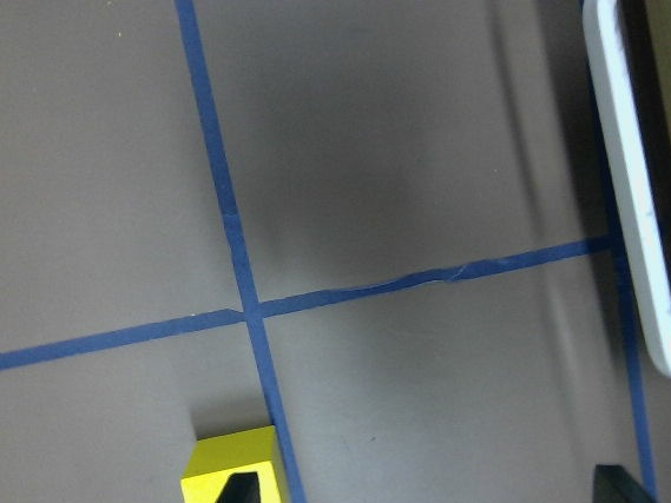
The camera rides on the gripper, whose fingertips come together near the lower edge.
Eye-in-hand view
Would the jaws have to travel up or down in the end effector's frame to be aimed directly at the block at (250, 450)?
down
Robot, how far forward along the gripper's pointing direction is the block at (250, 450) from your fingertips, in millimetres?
about 156 millimetres
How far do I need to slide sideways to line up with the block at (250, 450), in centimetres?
9.0 centimetres left
